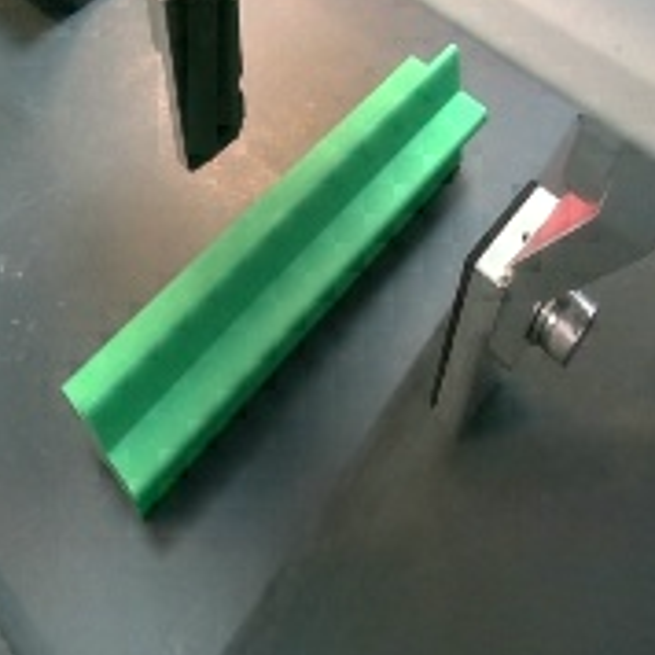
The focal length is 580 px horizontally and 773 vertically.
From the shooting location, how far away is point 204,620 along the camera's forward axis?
0.146 meters

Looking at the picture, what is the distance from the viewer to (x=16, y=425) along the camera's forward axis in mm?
170

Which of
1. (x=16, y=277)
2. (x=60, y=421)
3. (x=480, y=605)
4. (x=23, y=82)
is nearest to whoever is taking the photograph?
(x=480, y=605)

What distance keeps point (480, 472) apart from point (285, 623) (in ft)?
0.210

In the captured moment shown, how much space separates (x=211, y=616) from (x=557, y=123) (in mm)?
188

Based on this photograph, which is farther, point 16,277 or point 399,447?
point 16,277

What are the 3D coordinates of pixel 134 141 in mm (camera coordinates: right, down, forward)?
(-77, -55, 226)

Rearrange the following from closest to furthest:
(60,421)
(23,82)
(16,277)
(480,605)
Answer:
1. (480,605)
2. (60,421)
3. (16,277)
4. (23,82)

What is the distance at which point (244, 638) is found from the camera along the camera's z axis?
0.463 ft

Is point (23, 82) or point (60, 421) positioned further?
point (23, 82)

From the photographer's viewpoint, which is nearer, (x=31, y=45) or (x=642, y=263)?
(x=642, y=263)

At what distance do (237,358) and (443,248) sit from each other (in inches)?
3.34

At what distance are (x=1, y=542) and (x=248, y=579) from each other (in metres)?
0.070

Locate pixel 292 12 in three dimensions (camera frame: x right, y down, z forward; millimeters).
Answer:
(-16, -107, 264)

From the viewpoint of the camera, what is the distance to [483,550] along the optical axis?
0.155 metres

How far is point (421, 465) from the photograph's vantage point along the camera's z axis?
6.52 inches

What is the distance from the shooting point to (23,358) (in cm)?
18.0

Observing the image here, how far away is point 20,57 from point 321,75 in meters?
0.134

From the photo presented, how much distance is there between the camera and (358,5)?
0.875 feet

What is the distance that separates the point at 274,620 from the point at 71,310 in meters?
0.105

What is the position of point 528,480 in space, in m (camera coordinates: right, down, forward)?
(0.057, 0.033, 0.165)

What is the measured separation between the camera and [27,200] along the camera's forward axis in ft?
0.691

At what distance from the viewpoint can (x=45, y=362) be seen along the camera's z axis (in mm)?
180
